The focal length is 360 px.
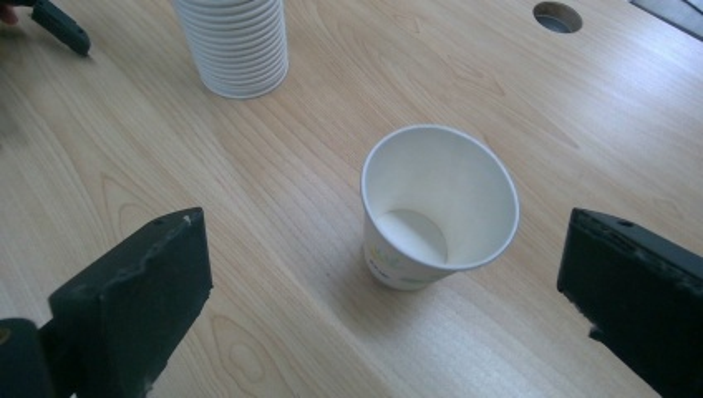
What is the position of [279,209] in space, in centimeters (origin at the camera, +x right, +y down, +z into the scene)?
(-4.8, 0.8, 24.2)

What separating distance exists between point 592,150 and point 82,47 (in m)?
0.411

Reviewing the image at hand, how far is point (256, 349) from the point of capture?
7.92 inches

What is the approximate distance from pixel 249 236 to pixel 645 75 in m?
0.374

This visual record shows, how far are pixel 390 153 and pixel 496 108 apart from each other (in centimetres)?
15.6

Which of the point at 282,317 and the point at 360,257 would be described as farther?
the point at 360,257

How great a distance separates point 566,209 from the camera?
0.257 metres

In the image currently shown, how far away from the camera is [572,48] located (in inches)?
13.30

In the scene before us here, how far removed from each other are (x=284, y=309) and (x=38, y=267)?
149 millimetres

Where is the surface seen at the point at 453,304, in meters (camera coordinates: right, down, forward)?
(0.063, 0.065, 0.220)

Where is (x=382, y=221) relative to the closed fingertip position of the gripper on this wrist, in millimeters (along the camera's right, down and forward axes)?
(12, 9, 129)

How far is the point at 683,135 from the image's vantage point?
296 mm

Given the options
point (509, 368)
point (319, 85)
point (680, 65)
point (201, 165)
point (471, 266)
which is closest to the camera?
point (471, 266)

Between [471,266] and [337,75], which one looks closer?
[471,266]

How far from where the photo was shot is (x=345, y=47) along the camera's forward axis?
12.54 inches

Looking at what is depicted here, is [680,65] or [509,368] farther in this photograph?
[680,65]

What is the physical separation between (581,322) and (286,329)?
0.180 metres

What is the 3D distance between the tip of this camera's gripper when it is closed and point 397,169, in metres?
0.098

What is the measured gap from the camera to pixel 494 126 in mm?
287

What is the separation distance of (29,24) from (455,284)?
40.5 centimetres

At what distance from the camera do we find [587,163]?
0.277m

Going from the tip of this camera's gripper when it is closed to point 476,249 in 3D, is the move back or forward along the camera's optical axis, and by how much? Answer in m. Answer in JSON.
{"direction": "forward", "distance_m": 0.073}

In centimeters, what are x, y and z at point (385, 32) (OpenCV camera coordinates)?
(3.2, -15.3, 33.1)

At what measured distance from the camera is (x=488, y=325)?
21.6cm

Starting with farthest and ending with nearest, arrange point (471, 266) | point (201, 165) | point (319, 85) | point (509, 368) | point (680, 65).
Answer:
1. point (680, 65)
2. point (319, 85)
3. point (201, 165)
4. point (509, 368)
5. point (471, 266)

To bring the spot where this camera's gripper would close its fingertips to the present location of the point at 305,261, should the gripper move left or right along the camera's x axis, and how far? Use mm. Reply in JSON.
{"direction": "left", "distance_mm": 37}

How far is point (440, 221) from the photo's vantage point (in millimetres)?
239
